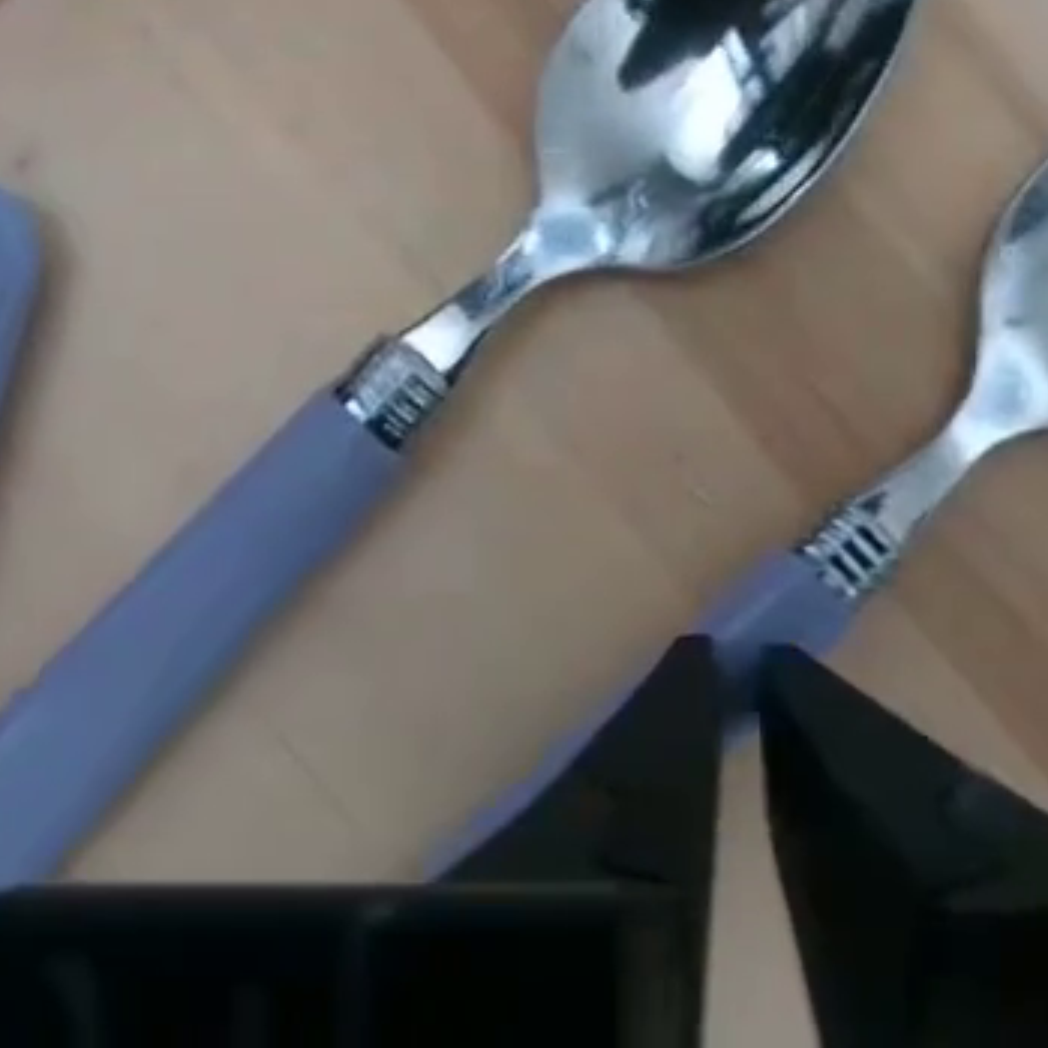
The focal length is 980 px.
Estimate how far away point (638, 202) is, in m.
0.104
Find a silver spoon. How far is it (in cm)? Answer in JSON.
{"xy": [719, 61], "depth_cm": 10.2}
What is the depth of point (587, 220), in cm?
10.4
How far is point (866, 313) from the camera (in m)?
0.105
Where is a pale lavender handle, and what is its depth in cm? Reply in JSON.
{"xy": [25, 791], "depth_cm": 10.3}
